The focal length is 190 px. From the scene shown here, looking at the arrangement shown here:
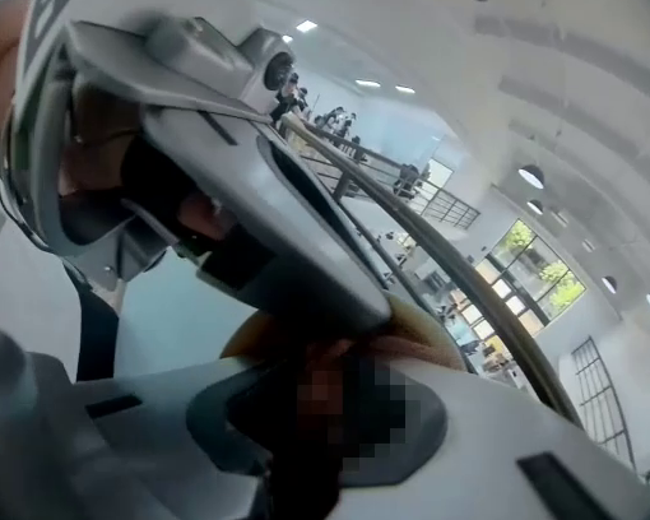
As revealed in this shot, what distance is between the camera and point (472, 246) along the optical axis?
20.927 ft

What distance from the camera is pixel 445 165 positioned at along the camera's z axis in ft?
14.509

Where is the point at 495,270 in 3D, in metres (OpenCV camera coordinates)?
(6.364, 0.462, 5.927)

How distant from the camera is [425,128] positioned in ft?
14.557

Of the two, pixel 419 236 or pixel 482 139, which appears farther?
pixel 482 139

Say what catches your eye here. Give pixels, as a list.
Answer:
- bowl (425, 334)
- bunched reddish-brown cloth (334, 352)

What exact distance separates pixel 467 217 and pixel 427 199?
8.831ft

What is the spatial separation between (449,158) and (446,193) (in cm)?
94.4

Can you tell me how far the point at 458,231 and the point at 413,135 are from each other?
3648 mm

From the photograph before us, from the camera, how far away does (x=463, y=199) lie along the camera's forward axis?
515.0cm

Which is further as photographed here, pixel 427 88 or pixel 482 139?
pixel 482 139

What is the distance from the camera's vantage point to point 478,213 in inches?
235.12

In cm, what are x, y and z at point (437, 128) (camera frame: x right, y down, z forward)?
(312.8, -357.9, 423.0)

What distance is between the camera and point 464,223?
606.3cm

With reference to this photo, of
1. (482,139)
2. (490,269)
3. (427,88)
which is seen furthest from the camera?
(490,269)

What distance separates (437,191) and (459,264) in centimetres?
499.2

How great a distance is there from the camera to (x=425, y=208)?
4.680 meters

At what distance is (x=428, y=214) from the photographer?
486.9 cm
